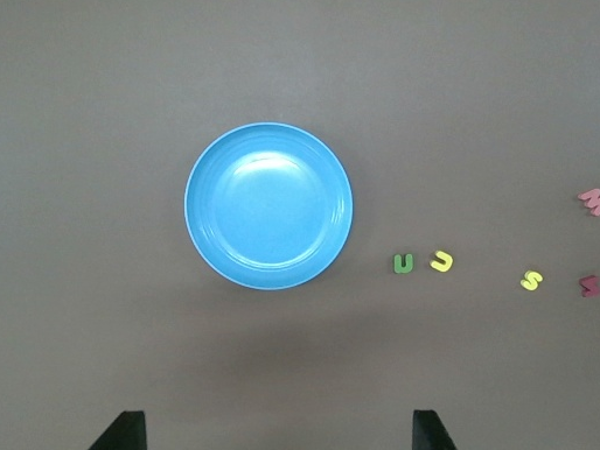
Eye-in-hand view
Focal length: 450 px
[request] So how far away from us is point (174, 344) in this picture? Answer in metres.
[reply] That's 0.574 m.
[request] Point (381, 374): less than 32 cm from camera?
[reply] No.
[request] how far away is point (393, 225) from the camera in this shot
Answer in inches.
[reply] 22.2 in.
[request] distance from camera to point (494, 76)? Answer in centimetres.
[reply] Approximately 54.7 cm.
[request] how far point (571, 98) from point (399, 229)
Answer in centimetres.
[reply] About 26.2 cm.
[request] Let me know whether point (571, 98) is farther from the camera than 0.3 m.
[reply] Yes.
